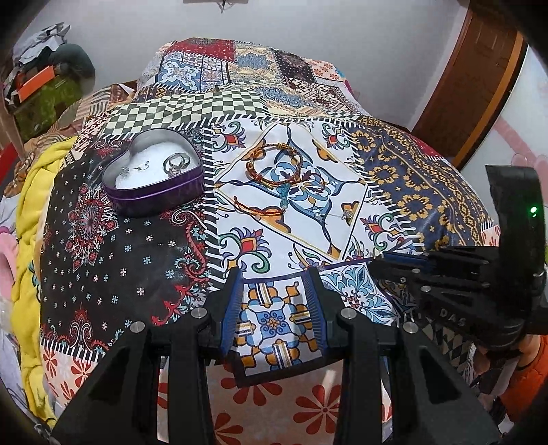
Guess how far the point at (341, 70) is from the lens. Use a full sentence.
The point at (341, 70) has a depth from the camera of 1.299 m.
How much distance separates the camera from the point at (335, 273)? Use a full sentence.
The point at (335, 273) has a depth from the camera of 0.164 m.
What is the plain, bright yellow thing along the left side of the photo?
A piece of yellow cloth
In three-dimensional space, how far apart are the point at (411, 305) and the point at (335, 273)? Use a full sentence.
The 3D distance between the point at (411, 305) and the point at (335, 273) comes to 0.078 m.
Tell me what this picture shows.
A black gripper reaches over a bed with a colourful patchwork cover, where a purple tin and some bracelet-like jewellery are lying.
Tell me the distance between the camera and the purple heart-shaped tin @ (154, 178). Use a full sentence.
From the viewpoint of this photo, the purple heart-shaped tin @ (154, 178) is 0.161 m away.
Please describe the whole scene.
A bed is covered with a busy patchwork spread in black, white, red, blue and gold, with a purple container holding ring-shaped items and some loose beaded jewellery on top. Black gripper fingers reach in from the bottom, and another black gripper-like device is held by a hand on the right. Clothes and other clutter are piled on the left, and a brown wooden door is at the upper right.
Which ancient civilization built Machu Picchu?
The Inca
